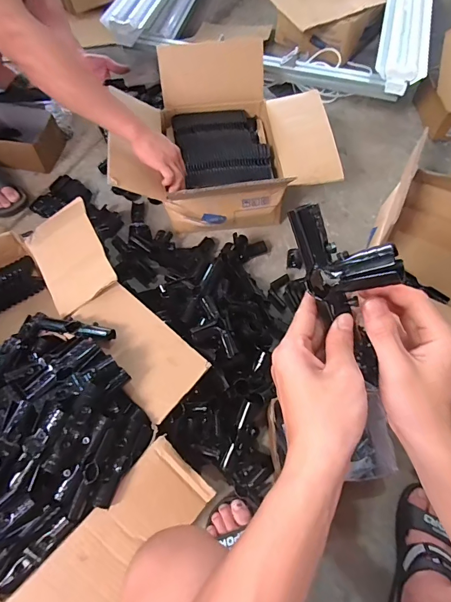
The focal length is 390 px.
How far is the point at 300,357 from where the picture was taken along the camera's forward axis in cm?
30.2

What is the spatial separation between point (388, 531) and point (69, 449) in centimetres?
56.7

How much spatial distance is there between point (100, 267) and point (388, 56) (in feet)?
2.950

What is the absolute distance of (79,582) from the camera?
56.2cm

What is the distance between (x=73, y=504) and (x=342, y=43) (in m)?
1.403

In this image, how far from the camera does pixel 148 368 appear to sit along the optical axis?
677mm

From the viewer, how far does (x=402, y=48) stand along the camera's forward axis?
101.7 cm

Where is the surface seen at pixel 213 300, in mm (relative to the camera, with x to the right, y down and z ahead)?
(-23, -2, 763)

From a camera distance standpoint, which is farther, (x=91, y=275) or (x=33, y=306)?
(x=33, y=306)

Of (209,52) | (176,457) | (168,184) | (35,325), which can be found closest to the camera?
(176,457)

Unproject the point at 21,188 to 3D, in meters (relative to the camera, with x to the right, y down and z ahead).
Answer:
(-0.543, -0.300, 1.038)

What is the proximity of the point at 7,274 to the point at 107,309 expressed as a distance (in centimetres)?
34.6

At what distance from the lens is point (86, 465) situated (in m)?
0.571

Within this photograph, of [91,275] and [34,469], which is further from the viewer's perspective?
[91,275]

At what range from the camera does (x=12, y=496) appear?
0.545 meters

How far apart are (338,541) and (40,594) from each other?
481 mm

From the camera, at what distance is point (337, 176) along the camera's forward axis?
0.888 m

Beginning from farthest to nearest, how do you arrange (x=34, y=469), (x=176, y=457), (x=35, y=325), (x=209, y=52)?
(x=209, y=52), (x=35, y=325), (x=176, y=457), (x=34, y=469)

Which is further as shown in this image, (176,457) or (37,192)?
(37,192)

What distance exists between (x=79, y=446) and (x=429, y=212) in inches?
35.60

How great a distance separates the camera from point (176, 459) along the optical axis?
632 mm

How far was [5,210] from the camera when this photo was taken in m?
1.003

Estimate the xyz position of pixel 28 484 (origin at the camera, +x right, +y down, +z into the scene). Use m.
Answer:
(-0.278, 0.259, 0.551)
